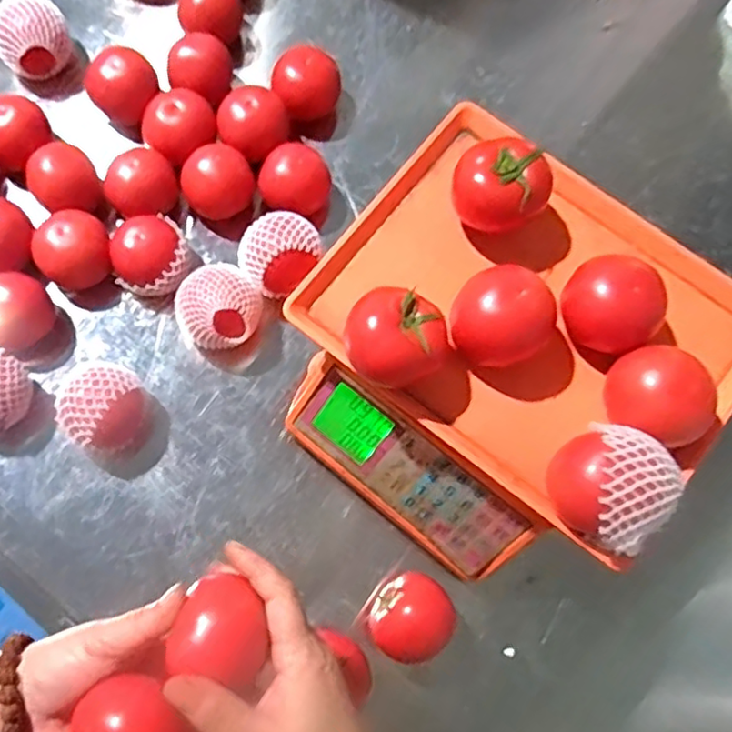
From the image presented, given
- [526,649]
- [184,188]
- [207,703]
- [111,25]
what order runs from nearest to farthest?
1. [207,703]
2. [526,649]
3. [184,188]
4. [111,25]

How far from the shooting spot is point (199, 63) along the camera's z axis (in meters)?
0.627

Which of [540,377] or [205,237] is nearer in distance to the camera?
[540,377]

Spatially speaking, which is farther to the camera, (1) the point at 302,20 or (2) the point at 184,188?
(1) the point at 302,20

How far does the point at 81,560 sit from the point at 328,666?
0.280m

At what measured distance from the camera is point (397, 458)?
50.8 cm

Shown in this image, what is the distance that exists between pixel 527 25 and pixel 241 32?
0.319 meters

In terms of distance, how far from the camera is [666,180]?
0.705 m

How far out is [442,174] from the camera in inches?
20.80

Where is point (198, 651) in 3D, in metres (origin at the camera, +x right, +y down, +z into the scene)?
(-0.089, 0.152, 0.316)

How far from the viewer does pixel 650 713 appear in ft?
2.440

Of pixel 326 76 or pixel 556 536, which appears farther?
pixel 326 76

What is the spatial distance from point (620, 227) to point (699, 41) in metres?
0.389

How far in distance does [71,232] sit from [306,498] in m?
0.316

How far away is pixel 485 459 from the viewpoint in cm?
45.0

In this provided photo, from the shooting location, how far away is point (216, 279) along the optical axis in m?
0.545

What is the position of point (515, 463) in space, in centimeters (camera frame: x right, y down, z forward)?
(10.2, 7.0, 45.8)

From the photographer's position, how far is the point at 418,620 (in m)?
0.471

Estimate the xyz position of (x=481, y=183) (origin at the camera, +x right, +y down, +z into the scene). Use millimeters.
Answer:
(79, -128, 475)

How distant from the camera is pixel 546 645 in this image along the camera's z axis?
54.0 cm

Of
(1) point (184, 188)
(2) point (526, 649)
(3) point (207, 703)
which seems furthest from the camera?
(1) point (184, 188)

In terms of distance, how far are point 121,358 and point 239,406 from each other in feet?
0.386

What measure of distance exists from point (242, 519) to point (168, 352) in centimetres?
16.9
